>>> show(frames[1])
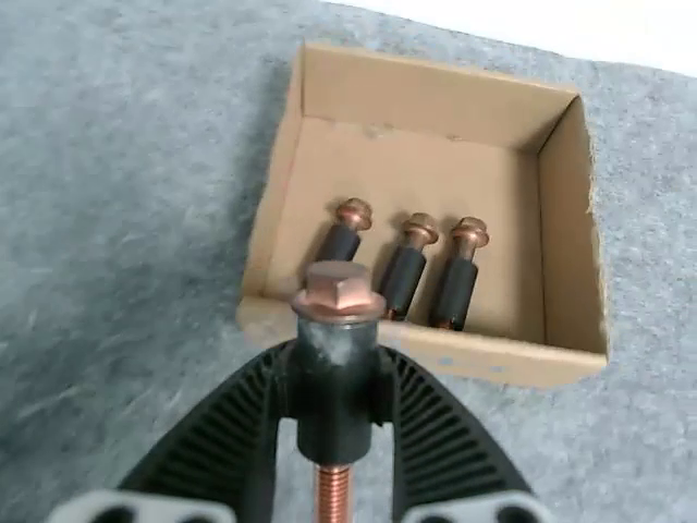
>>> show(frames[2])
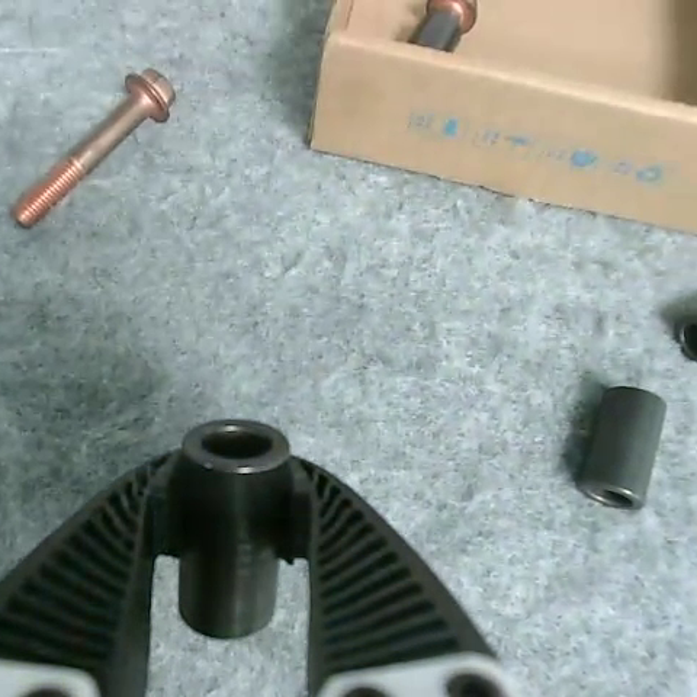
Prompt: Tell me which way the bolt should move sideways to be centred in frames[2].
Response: Right.

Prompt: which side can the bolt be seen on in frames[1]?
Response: Right.

